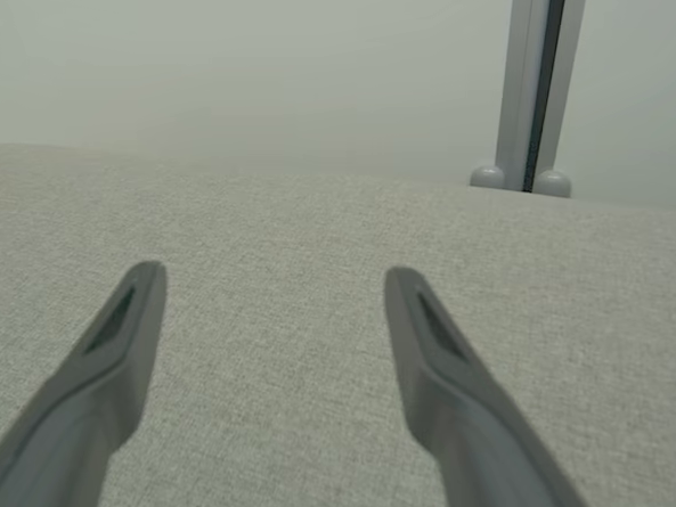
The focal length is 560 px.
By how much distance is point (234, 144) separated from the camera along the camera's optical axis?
0.781m

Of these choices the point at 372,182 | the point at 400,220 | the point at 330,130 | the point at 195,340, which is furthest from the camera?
the point at 330,130

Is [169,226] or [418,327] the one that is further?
[169,226]

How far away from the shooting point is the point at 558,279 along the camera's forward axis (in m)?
0.296

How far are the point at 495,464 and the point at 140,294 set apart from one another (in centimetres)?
6.1

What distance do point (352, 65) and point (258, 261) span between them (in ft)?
1.355

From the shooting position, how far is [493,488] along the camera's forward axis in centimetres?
6.8

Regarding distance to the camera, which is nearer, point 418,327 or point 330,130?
point 418,327

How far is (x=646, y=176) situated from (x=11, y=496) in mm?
678

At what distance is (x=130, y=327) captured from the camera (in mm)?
86

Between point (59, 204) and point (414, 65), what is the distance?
414 millimetres

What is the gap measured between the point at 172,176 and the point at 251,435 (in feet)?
0.935

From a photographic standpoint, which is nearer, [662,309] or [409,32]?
[662,309]

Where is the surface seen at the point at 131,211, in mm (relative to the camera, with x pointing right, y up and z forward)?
(-146, 31, 382)

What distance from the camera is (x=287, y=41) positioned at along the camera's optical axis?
0.671 metres

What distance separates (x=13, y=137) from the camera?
3.114ft

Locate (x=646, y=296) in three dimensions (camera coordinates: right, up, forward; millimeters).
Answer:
(149, -21, 284)

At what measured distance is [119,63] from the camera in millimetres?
777

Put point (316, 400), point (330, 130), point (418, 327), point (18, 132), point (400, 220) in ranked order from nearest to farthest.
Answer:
point (418, 327), point (316, 400), point (400, 220), point (330, 130), point (18, 132)

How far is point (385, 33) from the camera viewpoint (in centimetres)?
62.6

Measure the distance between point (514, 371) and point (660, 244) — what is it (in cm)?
14.9

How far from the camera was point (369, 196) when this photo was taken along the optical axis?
1.288 feet

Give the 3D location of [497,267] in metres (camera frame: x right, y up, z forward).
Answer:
(0.085, -0.007, 0.309)
